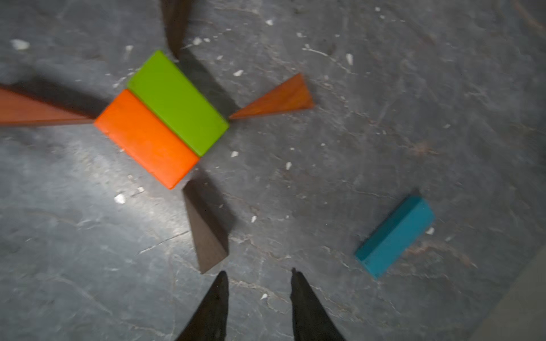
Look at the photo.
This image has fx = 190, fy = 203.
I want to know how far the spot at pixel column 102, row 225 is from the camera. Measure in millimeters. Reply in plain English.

The distance between the lens and the spot at pixel column 102, row 225 is 153mm.

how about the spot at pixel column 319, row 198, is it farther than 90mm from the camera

Yes

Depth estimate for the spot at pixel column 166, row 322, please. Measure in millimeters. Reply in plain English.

The spot at pixel column 166, row 322 sits 177mm from the camera.

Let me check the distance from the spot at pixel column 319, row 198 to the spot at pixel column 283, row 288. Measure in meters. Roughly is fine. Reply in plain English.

Between the spot at pixel column 319, row 198 and the spot at pixel column 283, row 288, the distance is 0.09m.

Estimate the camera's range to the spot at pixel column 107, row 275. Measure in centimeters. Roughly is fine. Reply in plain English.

The spot at pixel column 107, row 275 is at a depth of 16cm.

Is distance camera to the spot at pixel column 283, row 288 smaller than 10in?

Yes

